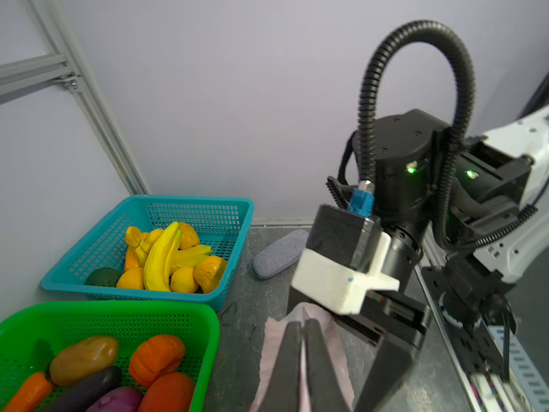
How much distance separates the camera from the spot at pixel <530, 371> in millimeters? Tell me briefly. -> About 342 mm from the camera.
Where along the depth axis is the spot at pixel <543, 353>, counting from the camera in millimeters? Tell me briefly. -> Roughly 355 mm from the viewpoint.
How far is the spot at pixel <51, 392> from where the picture was taken in millimeters? Tell me briefly. -> 418 mm or so.
Is it more than 870 mm from the camera to the spot at pixel <315, 101>? (Y/N) -> N.
Could you estimate how far the spot at pixel <118, 264> is from the camera in millimeters? Tell me briefly. -> Around 599 mm.
If you measured from the camera, would the spot at pixel <540, 233> or the spot at pixel <61, 368> be closer? Tell me briefly. -> Going with the spot at pixel <540, 233>.
